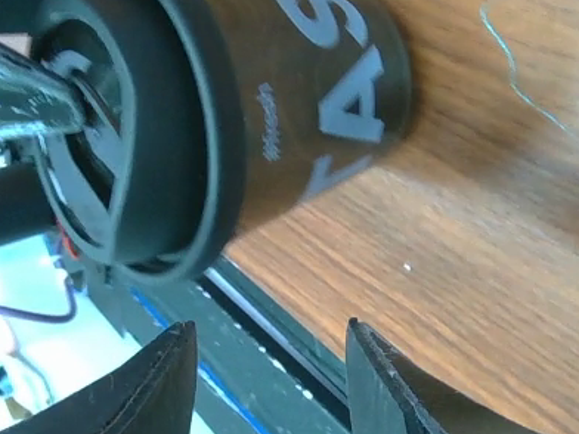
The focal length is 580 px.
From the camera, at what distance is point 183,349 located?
0.124m

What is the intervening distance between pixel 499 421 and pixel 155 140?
0.091 meters

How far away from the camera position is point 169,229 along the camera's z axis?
0.145m

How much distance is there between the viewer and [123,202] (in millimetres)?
133

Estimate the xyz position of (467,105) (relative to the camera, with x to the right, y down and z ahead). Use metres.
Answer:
(0.057, -0.036, 0.191)

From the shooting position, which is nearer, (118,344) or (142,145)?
(142,145)

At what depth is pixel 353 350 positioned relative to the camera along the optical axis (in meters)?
0.129

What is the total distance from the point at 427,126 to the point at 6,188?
0.365 meters

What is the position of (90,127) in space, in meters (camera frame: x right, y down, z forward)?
(-0.054, -0.024, 0.159)

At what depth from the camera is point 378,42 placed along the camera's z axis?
0.184 meters

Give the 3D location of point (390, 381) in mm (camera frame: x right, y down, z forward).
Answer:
(17, 28, 98)

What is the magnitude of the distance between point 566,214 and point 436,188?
0.151ft

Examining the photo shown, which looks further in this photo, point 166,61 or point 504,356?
point 504,356

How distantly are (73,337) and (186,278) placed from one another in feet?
1.648

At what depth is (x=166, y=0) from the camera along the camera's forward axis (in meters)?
0.134

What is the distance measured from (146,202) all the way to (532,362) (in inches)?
5.61

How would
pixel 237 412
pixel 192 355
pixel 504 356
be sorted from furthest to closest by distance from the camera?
pixel 237 412
pixel 504 356
pixel 192 355

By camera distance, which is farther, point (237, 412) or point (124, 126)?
point (237, 412)

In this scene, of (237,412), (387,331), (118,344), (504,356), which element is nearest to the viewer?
(504,356)

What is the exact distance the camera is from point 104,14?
13.4 cm

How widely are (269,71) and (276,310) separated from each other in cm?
18.4

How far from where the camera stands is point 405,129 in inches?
8.15

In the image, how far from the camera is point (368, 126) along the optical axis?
182mm
